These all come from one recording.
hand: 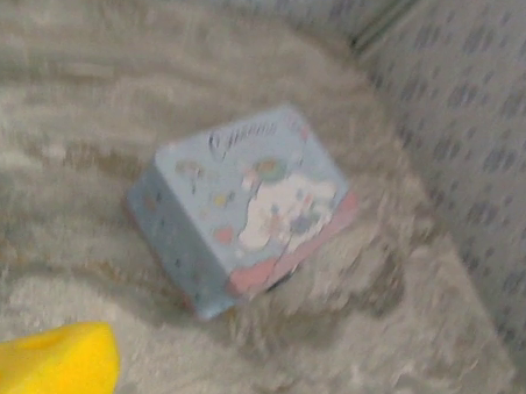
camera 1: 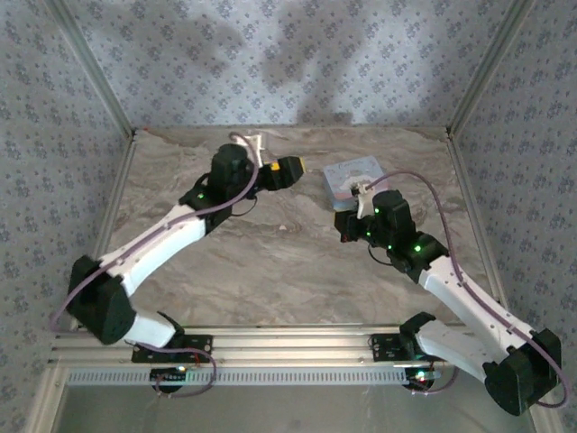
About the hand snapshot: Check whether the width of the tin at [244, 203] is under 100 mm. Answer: no
